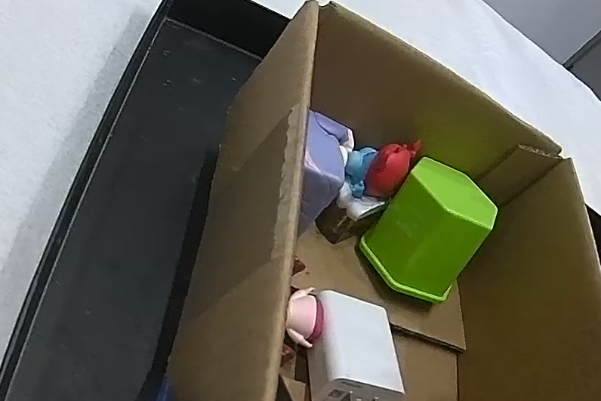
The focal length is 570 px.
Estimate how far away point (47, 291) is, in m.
0.205
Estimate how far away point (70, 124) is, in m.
0.247
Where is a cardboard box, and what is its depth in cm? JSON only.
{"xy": [516, 355], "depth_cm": 22.5}
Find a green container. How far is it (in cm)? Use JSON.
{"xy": [440, 218], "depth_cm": 22.6}
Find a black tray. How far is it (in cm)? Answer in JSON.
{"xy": [92, 337], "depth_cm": 20.4}
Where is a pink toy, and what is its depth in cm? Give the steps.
Position in the image: (306, 314)
Edges: (302, 346), (307, 289)
Span in the image = √((307 - 302)² + (346 - 289)²) = 57 px
True span ≈ 2.3 cm
Depth = focal length · true span / span in the image = 570 · 2.3 / 57 = 23.0 cm
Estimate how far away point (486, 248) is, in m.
0.270
